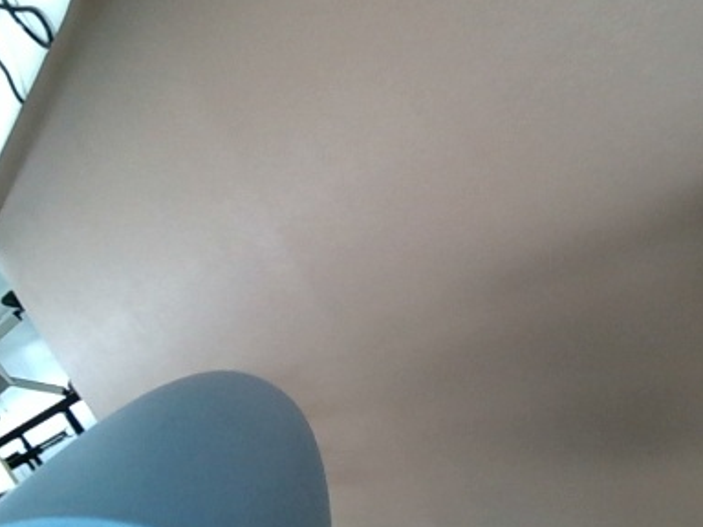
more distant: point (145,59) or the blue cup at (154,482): point (145,59)
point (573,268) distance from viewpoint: 452 millimetres
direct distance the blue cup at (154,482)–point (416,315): 463 millimetres
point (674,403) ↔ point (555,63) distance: 224 millimetres
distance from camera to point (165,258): 816 millimetres
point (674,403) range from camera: 440 millimetres
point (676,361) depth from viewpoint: 428 millimetres
